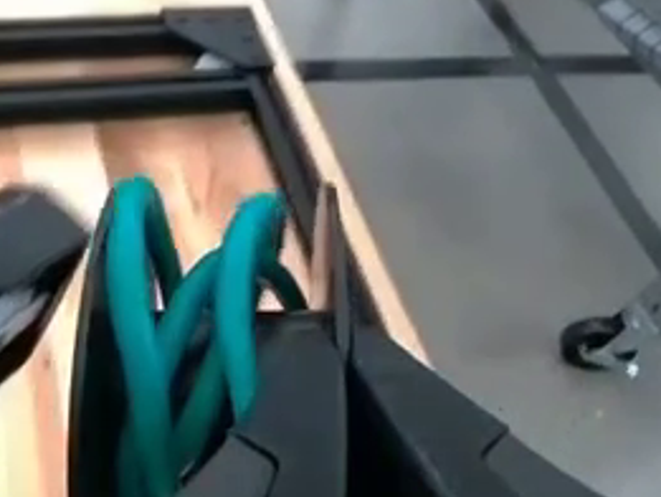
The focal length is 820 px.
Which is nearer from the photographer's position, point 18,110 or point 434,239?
point 18,110

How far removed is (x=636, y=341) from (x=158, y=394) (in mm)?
1393

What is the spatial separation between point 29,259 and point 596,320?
54.41 inches

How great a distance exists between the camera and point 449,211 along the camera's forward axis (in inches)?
64.35

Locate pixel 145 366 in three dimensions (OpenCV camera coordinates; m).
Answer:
(-0.025, 0.016, 0.109)

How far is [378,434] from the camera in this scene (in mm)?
82

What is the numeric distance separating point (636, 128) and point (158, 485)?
2.029 m

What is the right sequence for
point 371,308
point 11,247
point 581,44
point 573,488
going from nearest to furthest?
point 573,488 → point 11,247 → point 371,308 → point 581,44

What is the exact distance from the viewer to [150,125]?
1.595ft

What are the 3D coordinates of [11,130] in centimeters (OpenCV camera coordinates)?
(-18.3, -6.8, 45.5)

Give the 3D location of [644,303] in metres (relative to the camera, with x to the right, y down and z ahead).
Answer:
(0.499, 0.086, 1.373)

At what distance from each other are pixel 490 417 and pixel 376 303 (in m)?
0.350

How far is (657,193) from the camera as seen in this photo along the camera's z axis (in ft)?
6.052

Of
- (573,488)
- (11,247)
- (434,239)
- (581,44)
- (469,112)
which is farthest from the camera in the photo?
(581,44)

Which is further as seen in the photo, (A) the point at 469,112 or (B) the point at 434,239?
(A) the point at 469,112

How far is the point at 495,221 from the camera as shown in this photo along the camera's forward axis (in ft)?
5.426

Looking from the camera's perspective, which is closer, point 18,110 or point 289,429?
point 289,429

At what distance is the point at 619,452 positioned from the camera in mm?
1398

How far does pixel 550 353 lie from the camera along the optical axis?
148.6 centimetres

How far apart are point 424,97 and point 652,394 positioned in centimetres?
76.5

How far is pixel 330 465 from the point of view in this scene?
0.227 ft

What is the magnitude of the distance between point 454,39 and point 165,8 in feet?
5.196

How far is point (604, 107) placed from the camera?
1991 mm
